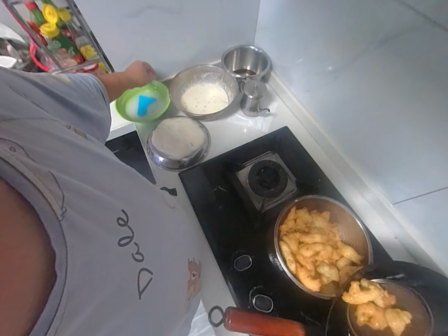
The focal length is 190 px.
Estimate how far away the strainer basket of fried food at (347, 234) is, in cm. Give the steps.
Edge pixels: (303, 195), (366, 265)
Real span ≈ 24.9 cm
Span in pixels = √((366 − 303)² + (265 − 195)²) = 94 px
Depth = focal length × real span ÷ span in pixels = 190 × 24.9 ÷ 94 = 50.3 cm
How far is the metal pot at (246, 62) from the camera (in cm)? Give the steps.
Edge pixels: (221, 62), (271, 62)
Real span ≈ 21.1 cm
Span in pixels = 271 − 221 = 50 px
Depth = focal length × real span ÷ span in pixels = 190 × 21.1 ÷ 50 = 80.2 cm
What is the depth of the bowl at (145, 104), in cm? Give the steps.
Edge pixels: (114, 102), (170, 101)
Real span ≈ 21.2 cm
Span in pixels = √((170 − 114)² + (102 − 101)²) = 56 px
Depth = focal length × real span ÷ span in pixels = 190 × 21.2 ÷ 56 = 71.9 cm
